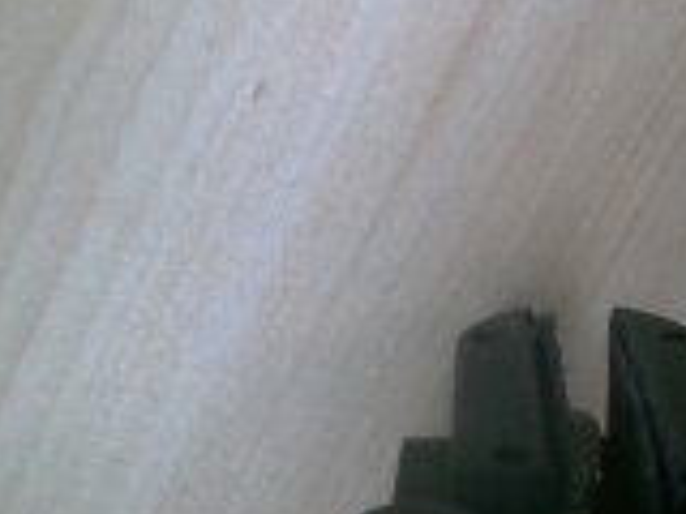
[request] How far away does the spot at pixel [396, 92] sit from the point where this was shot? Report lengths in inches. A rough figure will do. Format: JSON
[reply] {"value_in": 4}
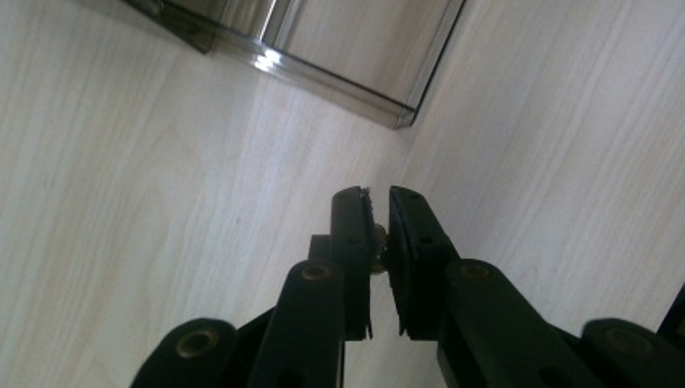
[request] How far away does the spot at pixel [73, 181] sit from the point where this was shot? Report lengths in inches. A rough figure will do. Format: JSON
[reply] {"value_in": 6}
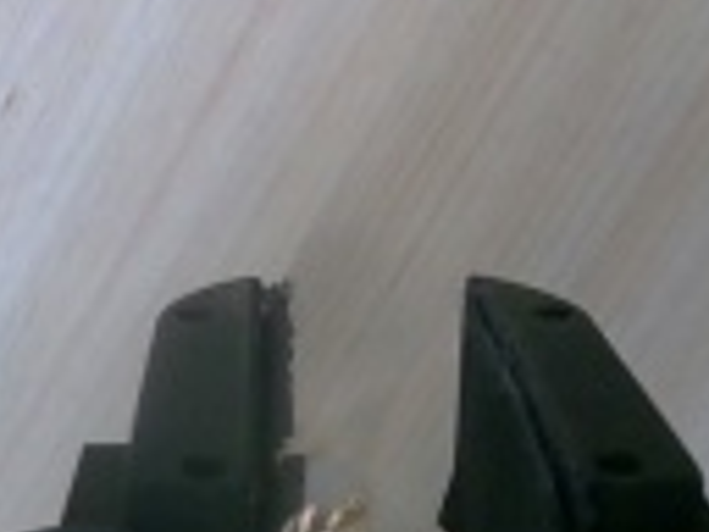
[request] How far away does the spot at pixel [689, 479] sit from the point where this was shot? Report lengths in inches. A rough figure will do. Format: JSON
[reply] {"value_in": 3}
